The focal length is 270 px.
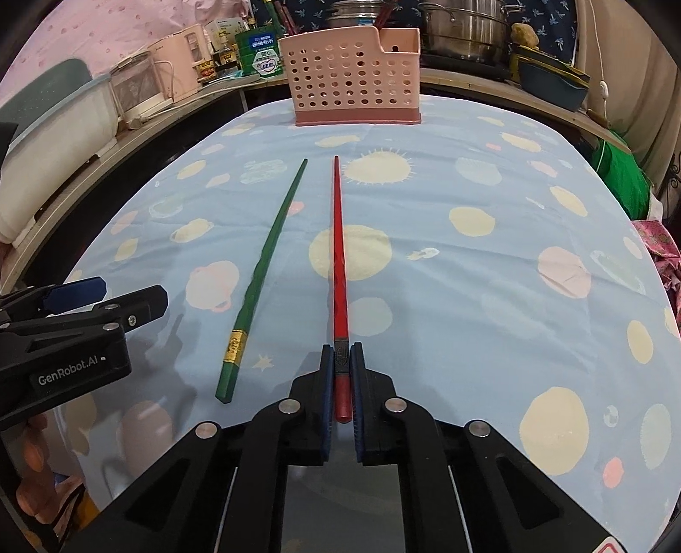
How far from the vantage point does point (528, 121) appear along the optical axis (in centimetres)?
37.2

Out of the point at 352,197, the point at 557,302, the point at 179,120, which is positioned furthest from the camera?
the point at 179,120

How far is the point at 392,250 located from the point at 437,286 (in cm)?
3.9

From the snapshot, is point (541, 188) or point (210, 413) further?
point (541, 188)

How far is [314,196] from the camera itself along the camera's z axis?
220mm

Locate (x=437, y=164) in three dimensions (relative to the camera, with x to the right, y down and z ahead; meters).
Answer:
(0.094, -0.110, 0.235)

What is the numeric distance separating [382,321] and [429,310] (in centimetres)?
2.7

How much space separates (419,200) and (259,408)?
0.597ft

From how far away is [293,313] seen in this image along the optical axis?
0.15 metres

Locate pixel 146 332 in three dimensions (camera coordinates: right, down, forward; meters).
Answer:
(-0.136, 0.037, 0.150)

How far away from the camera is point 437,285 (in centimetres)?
14.9

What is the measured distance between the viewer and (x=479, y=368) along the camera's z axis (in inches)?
4.49

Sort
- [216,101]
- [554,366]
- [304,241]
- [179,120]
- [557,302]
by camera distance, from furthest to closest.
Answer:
[216,101] > [179,120] > [304,241] > [557,302] > [554,366]

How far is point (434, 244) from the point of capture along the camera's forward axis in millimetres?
169

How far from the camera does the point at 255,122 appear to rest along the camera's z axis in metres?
0.42

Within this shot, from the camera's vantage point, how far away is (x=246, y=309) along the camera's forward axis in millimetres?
150

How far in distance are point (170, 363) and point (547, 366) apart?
0.21m

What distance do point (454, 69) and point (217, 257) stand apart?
2.814ft

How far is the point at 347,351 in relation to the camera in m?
0.12

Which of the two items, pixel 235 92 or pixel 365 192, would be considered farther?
pixel 235 92

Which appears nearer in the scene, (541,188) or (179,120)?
(541,188)

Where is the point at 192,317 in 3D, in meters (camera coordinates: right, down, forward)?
(-0.095, 0.026, 0.154)

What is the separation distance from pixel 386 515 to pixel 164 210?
33.2cm
